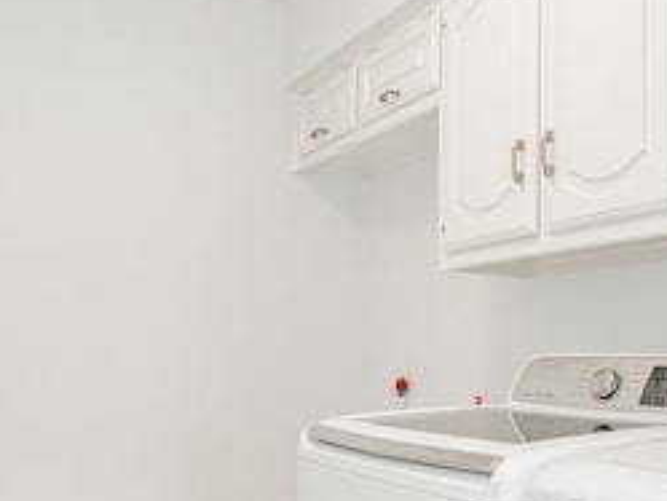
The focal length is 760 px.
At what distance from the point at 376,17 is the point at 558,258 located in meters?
0.97

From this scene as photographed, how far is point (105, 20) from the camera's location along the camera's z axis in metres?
2.86

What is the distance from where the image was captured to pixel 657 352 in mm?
1732

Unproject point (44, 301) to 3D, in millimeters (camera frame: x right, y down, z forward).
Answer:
(-923, 192, 2656)

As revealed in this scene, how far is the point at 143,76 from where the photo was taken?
2887 mm

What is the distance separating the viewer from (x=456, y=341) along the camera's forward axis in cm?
250

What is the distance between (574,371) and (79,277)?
1.72m

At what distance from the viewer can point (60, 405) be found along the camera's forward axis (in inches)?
104

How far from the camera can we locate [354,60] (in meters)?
2.66

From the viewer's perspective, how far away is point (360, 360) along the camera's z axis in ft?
10.1

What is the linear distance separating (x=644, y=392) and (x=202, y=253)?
1.80 meters

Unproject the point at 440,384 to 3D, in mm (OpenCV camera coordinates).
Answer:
(383, 475, 2565)

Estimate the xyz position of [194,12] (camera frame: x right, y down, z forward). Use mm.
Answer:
(-468, -830, 3000)

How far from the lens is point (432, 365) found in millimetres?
2627

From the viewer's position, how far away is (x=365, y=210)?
3171mm

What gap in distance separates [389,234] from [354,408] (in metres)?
0.72

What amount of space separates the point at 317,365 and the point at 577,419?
1.53 m

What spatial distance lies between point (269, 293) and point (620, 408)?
1.68 m
